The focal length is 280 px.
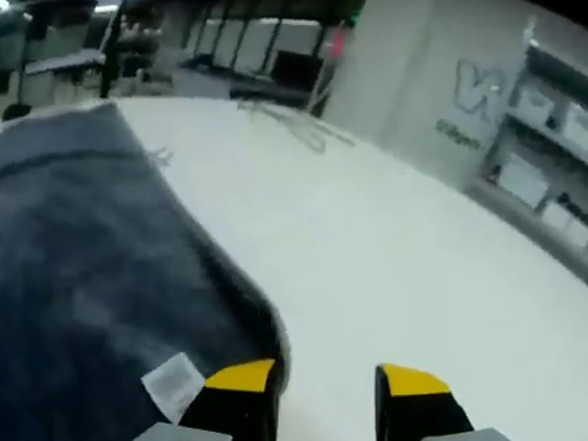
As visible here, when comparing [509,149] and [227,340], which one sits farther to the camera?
[509,149]

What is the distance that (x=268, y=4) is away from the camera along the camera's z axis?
3.842 m

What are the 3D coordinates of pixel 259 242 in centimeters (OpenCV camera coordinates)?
(-3.4, 2.1, 27.4)

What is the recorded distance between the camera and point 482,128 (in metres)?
1.959

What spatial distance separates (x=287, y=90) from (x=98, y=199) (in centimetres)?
257.2

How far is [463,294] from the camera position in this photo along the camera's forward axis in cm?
28.7

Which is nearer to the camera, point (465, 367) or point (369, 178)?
point (465, 367)

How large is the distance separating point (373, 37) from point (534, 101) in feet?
5.326

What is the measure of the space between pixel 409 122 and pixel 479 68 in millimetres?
902

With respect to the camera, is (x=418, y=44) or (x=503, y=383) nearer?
(x=503, y=383)

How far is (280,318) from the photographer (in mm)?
197

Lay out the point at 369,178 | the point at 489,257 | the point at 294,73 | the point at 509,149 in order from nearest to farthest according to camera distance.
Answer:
1. the point at 489,257
2. the point at 369,178
3. the point at 509,149
4. the point at 294,73

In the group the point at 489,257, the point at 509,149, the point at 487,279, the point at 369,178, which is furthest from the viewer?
the point at 509,149

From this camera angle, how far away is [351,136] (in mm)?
979

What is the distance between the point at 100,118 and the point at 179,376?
0.595 metres

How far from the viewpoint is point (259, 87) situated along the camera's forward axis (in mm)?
2311

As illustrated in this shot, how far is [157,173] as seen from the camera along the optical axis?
341 millimetres

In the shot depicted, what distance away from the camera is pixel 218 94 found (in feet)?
7.359

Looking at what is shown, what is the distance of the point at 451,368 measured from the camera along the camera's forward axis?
0.602 feet

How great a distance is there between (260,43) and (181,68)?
227.1 centimetres

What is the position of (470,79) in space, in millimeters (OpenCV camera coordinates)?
(1534, -1302, 1918)

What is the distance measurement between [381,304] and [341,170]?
0.371 m

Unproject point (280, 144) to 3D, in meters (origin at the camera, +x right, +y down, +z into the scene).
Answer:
(-0.031, -0.171, 0.616)
